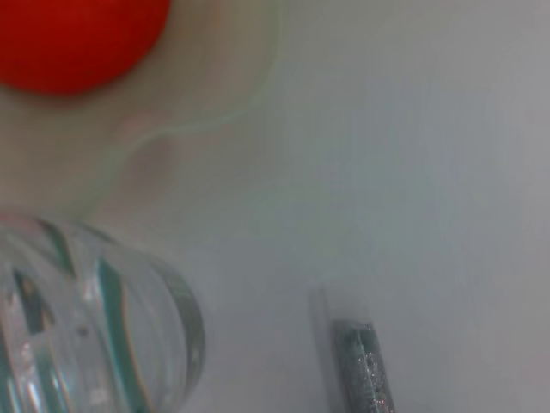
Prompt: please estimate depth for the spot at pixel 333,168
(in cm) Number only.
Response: 20.6

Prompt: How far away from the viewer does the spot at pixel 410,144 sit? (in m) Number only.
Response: 0.208

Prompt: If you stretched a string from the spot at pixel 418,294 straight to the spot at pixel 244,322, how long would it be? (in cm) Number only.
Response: 6.6

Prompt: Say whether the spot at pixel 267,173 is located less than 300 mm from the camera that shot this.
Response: Yes.

